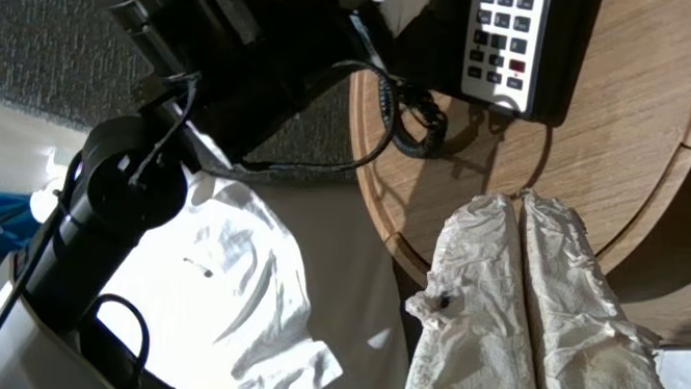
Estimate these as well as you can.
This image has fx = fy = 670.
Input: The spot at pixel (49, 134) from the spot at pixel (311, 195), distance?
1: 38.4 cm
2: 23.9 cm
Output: 1
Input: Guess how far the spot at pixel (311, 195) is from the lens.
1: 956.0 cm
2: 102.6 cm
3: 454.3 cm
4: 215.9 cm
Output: 2
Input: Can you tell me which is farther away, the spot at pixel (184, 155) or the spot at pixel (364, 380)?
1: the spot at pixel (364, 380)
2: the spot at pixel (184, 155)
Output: 1
